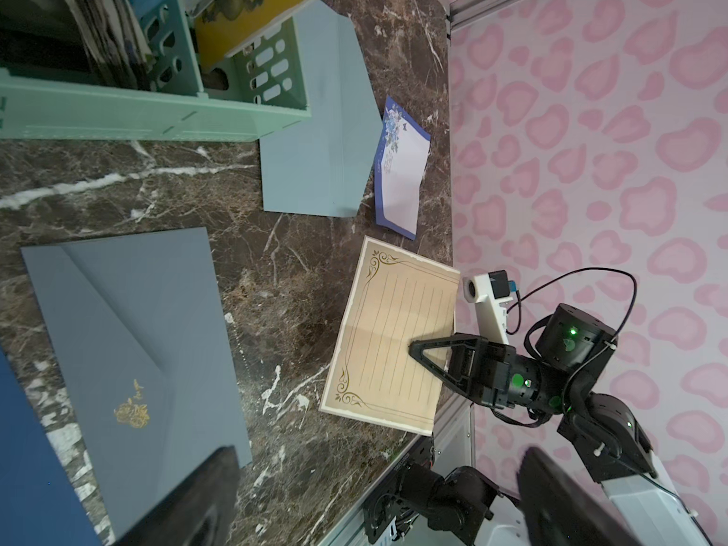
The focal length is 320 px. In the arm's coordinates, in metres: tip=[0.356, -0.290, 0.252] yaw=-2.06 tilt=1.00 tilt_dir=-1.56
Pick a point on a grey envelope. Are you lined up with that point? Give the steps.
Grey envelope: at (125, 293)
Spot straight below the gripper: (120, 347)
Offset right in the picture ≈ 0.004 m
Offset up in the picture ≈ 0.037 m
Picture right, in the arm's axes = (cos(yaw), sin(yaw)) = (cos(-2.06), sin(-2.06)) = (-0.470, -0.883)
Picture up, in the arm's axes = (-sin(yaw), cos(yaw)) = (0.883, -0.470)
Move = offset right × picture right + offset up × picture up = 0.004 × (-0.470, -0.883) + 0.037 × (0.883, -0.470) = (0.031, -0.021) m
Goal = tip + move = (0.356, -0.290) + (0.031, -0.021) = (0.387, -0.311) m
Length of the move = √(0.031² + (-0.021)²) = 0.037 m
Lined up (within 0.02 m)? 0.037 ≥ 0.02, so no
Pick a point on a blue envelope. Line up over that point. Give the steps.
Blue envelope: at (315, 157)
Spot straight below the gripper: (120, 347)
Offset right in the picture ≈ 0.176 m
Offset up in the picture ≈ 0.169 m
Picture right, in the arm's axes = (cos(yaw), sin(yaw)) = (cos(-2.06), sin(-2.06)) = (-0.470, -0.883)
Picture up, in the arm's axes = (-sin(yaw), cos(yaw)) = (0.883, -0.470)
Move = offset right × picture right + offset up × picture up = 0.176 × (-0.470, -0.883) + 0.169 × (0.883, -0.470) = (0.067, -0.235) m
Goal = tip + move = (0.356, -0.290) + (0.067, -0.235) = (0.423, -0.525) m
Length of the move = √(0.067² + (-0.235)²) = 0.244 m
Lined up before the move (within 0.02 m)? 0.244 ≥ 0.02, so no
